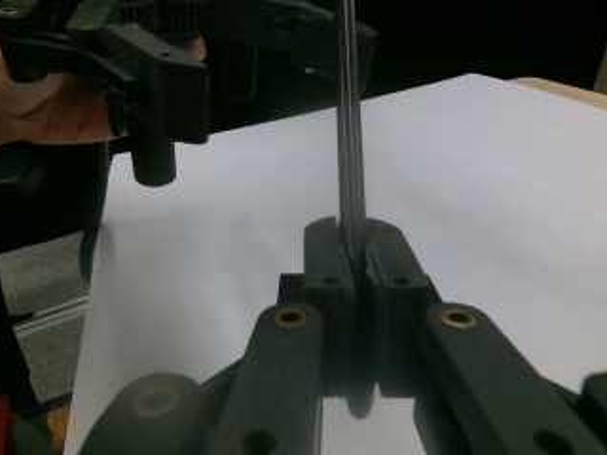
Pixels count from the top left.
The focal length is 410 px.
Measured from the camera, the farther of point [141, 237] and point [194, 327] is point [141, 237].
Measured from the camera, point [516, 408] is 5 cm away.
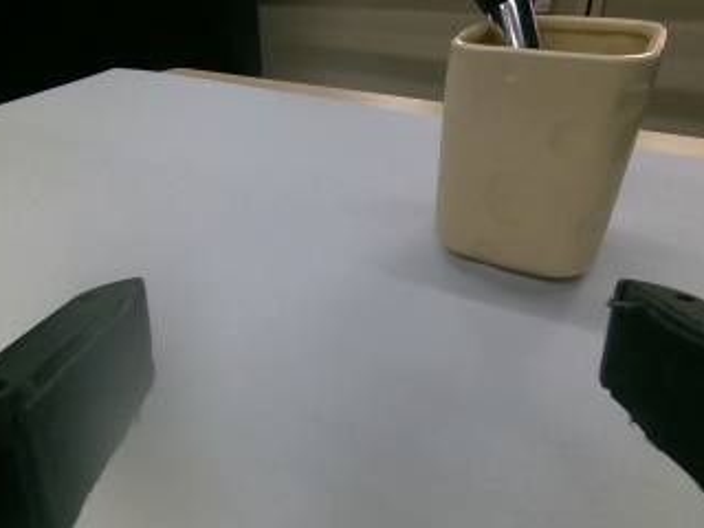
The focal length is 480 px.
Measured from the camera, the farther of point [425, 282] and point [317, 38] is point [317, 38].
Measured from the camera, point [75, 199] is 34 cm away.
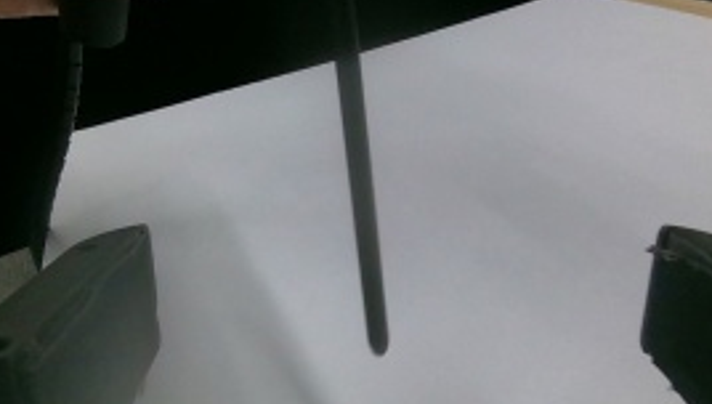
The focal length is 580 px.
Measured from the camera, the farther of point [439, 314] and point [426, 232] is point [426, 232].
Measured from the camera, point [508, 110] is 38 cm away.
